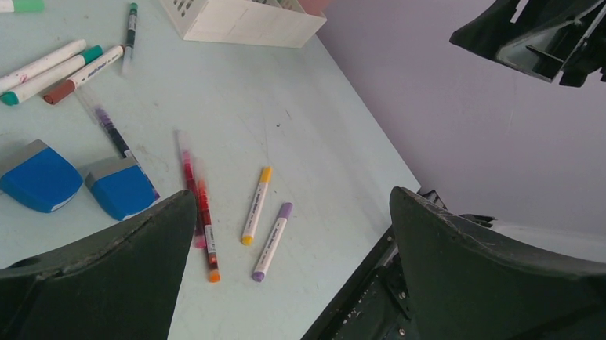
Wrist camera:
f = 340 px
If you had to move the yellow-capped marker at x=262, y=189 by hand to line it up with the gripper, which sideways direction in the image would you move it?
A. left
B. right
B. right
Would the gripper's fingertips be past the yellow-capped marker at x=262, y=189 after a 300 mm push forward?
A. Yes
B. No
A. Yes
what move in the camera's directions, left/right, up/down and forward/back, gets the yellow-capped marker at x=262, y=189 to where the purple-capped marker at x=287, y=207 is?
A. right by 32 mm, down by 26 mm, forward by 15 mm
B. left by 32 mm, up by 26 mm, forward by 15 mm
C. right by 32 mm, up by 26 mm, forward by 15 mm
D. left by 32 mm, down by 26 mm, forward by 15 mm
A. right by 32 mm, down by 26 mm, forward by 15 mm
